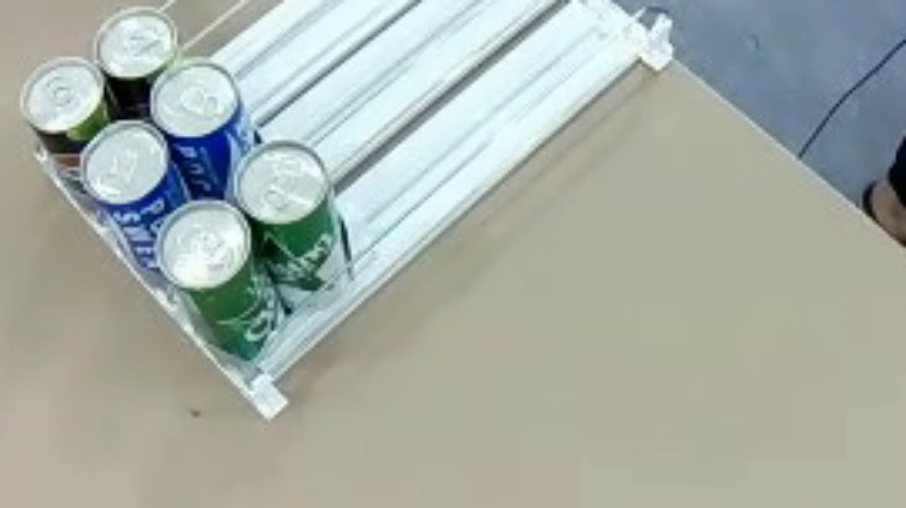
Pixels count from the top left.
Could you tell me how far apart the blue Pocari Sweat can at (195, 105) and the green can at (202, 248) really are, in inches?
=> 3.5
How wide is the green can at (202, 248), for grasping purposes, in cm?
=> 4.5
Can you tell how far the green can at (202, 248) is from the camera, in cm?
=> 61.7
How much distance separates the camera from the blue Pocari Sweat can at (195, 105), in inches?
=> 25.7
